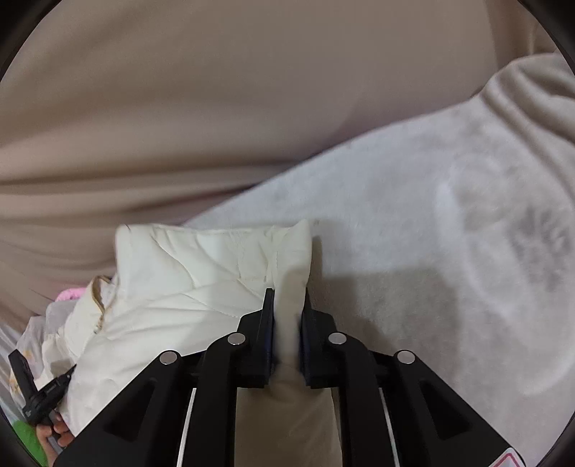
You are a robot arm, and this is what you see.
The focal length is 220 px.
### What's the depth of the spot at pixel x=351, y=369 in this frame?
6.2 cm from the camera.

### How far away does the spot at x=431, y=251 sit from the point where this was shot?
Looks like 9.9 cm.

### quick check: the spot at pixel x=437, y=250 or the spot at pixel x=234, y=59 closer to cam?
It's the spot at pixel x=437, y=250.

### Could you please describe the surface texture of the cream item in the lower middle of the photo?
It has soft folds and wrinkles.

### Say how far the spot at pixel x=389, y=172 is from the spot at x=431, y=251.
The distance is about 6.3 cm.

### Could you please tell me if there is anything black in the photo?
Yes, there is.

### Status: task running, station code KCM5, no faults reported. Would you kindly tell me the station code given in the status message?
The station code is KCM5.

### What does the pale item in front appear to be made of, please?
Soft, flexible fabric or leather-like material

